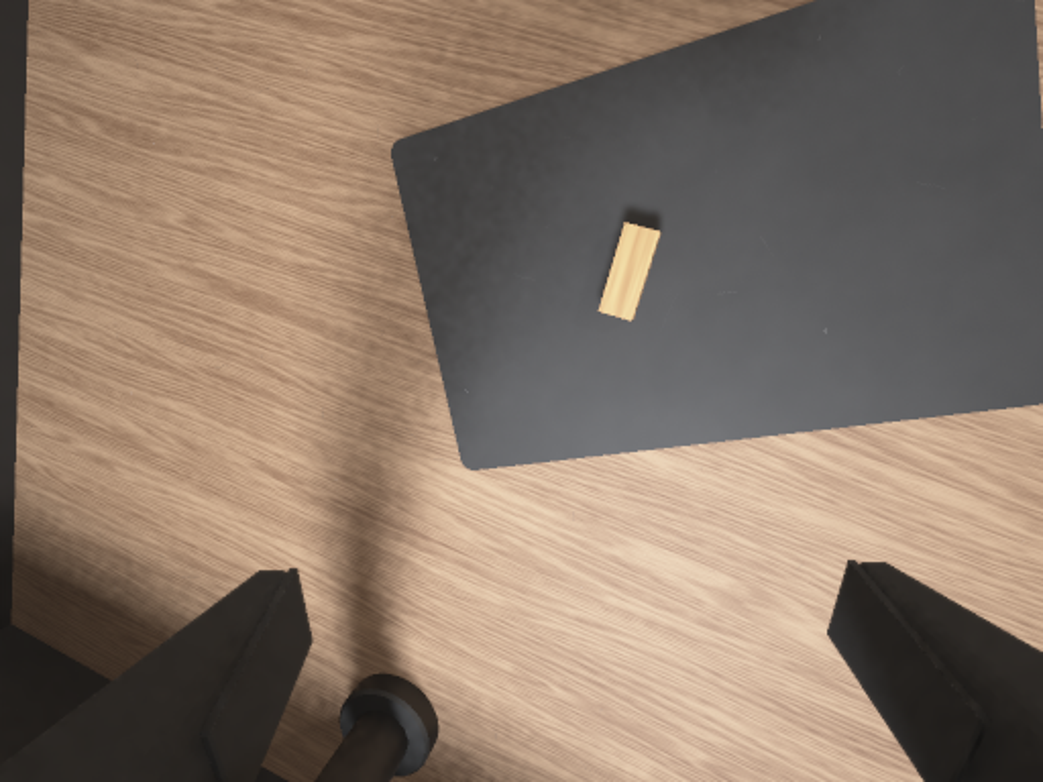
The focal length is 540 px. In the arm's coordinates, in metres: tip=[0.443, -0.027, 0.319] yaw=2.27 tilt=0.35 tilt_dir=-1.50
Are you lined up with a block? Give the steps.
Block: at (630, 271)
Where the gripper would land: (649, 362)
Gap right in the image: about -0.014 m
Gap up in the image: about 0.061 m
Image right, in the arm's axes = (cos(yaw), sin(yaw)) = (cos(2.27), sin(2.27)) = (-0.644, 0.765)
Image up, in the arm's axes = (-sin(yaw), cos(yaw)) = (-0.765, -0.644)
Move = gap right * image right + gap up * image up = -0.014 * (-0.644, 0.765) + 0.061 * (-0.765, -0.644) = (-0.038, -0.050) m
Target = tip + move = (0.443, -0.027) + (-0.038, -0.050) = (0.405, -0.077) m
Distance to move = sqrt((-0.038)^2 + (-0.050)^2) = 0.063 m
Lined up (within 0.02 m)? 0.063 >= 0.02, so no
